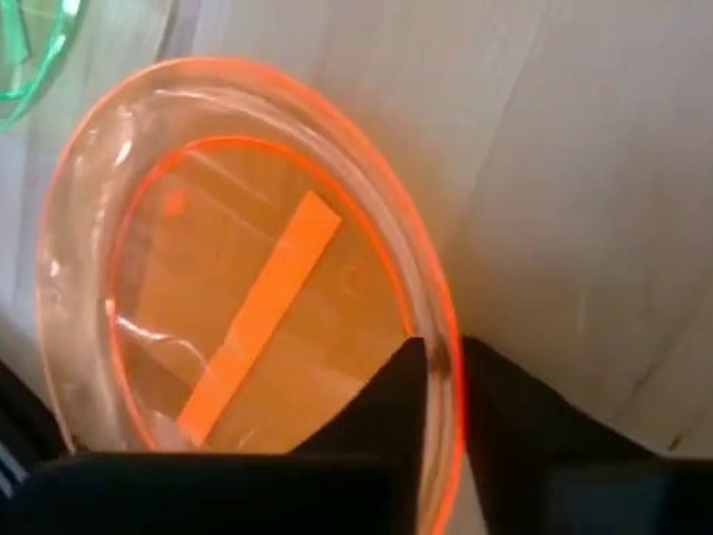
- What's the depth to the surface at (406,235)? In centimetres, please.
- It's about 10.3 centimetres away.
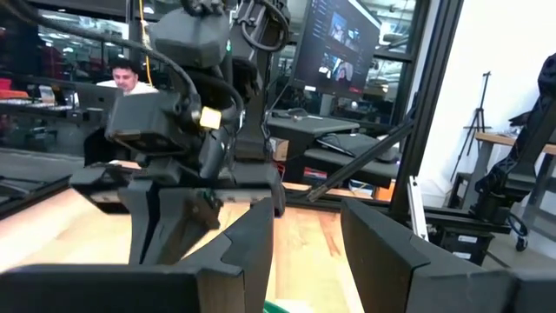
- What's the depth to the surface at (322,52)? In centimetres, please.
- It's about 100.4 centimetres away.
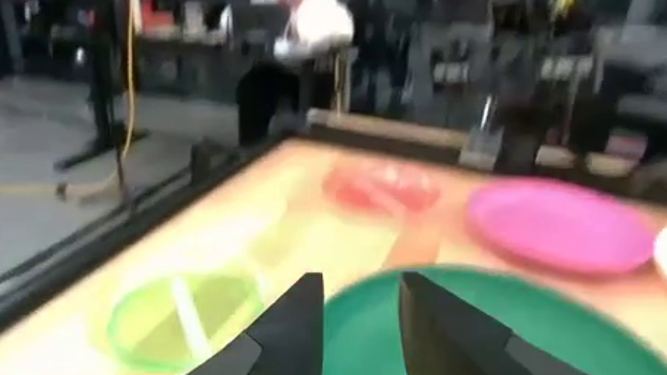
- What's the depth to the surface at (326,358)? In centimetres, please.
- It's about 31.1 centimetres away.
